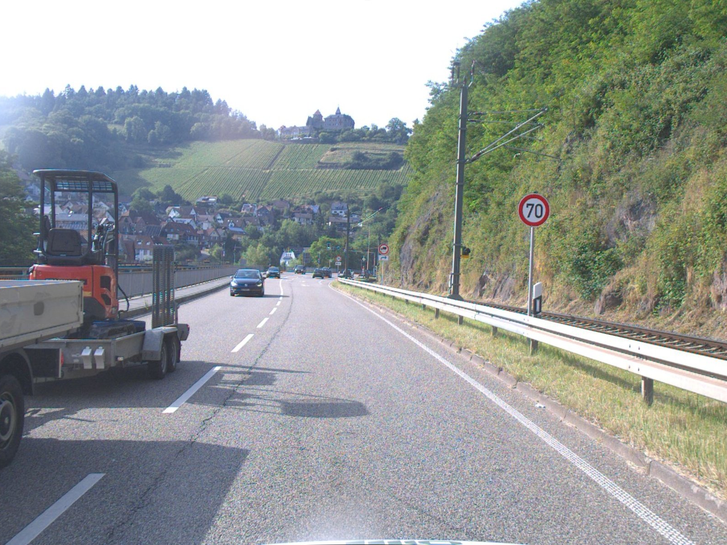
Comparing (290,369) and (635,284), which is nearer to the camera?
(290,369)

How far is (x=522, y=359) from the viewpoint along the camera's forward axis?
1048cm

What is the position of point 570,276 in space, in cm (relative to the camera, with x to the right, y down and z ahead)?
(925, 19, 3267)

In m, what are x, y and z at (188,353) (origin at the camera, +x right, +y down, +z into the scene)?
(-2.89, 1.28, 12.17)

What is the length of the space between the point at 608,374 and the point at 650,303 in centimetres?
1961

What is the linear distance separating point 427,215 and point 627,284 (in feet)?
138

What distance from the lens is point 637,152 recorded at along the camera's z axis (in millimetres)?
33296

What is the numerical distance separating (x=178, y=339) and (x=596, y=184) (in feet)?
90.8

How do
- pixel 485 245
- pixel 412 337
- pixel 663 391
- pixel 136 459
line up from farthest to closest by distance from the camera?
pixel 485 245, pixel 412 337, pixel 663 391, pixel 136 459

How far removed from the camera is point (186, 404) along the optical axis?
8350 millimetres

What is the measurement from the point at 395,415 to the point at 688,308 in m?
19.8

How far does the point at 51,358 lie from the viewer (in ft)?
23.0

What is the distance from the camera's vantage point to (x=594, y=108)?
39064mm

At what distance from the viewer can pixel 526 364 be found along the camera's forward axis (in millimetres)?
10123

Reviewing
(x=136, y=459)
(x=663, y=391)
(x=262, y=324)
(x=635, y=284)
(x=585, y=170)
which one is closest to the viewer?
(x=136, y=459)

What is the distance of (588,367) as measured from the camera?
10.3 meters

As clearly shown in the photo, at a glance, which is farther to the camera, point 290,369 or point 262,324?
point 262,324

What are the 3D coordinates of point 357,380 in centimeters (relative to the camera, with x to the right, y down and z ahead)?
(-9, 144, 1020)

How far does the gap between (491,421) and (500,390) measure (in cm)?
204

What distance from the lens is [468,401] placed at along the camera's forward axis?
8.63 meters

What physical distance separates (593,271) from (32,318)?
97.8ft

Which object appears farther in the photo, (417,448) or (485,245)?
(485,245)

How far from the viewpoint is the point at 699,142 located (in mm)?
28047
